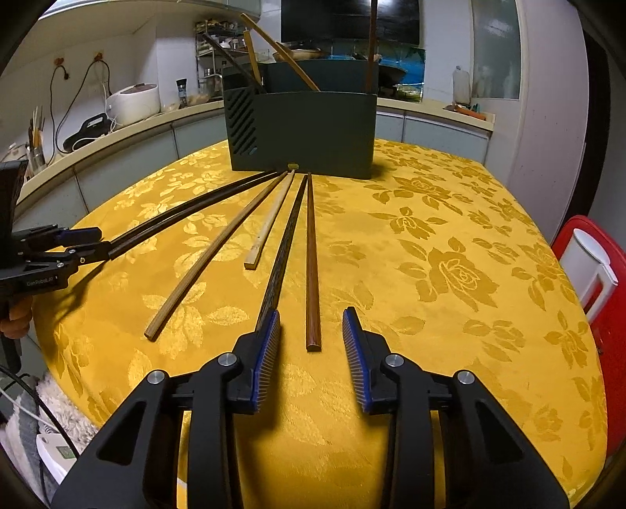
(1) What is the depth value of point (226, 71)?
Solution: The camera sees point (226, 71) at a depth of 24.3cm.
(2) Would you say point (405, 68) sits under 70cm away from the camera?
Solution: nope
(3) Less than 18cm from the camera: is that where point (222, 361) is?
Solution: yep
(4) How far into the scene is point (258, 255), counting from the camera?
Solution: Judging by eye, point (258, 255) is 17.2cm from the camera.
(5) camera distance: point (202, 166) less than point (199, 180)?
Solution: nope
